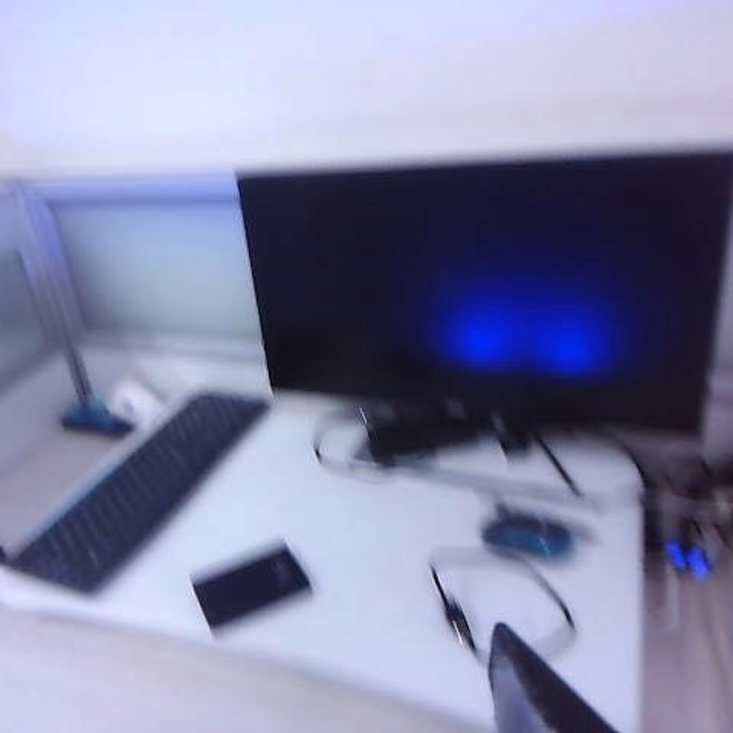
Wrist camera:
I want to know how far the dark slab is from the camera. 0.775 metres
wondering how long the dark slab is 0.119 metres
